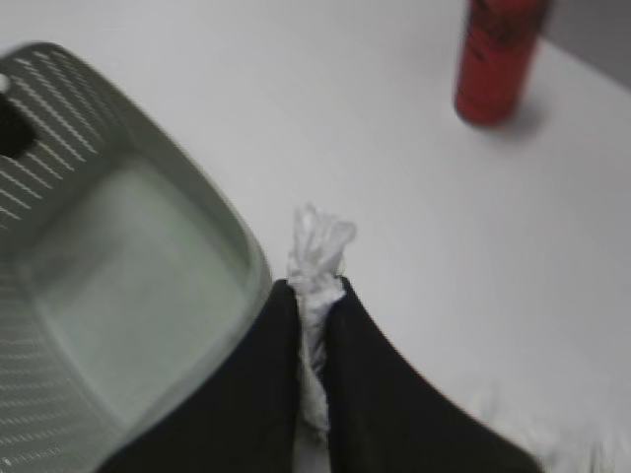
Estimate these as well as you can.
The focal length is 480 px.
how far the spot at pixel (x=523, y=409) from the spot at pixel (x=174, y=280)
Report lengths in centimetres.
Somewhere around 23.8 cm.
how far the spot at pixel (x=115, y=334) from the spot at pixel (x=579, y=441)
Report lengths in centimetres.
Somewhere around 29.4 cm.
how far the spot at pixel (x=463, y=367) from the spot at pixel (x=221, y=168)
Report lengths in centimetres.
Somewhere around 22.6 cm.
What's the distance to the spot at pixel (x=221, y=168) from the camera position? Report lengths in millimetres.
It's about 379 mm away.
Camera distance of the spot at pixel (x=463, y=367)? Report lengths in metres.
0.304 m.
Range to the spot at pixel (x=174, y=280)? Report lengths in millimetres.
It's roughly 335 mm from the lens.
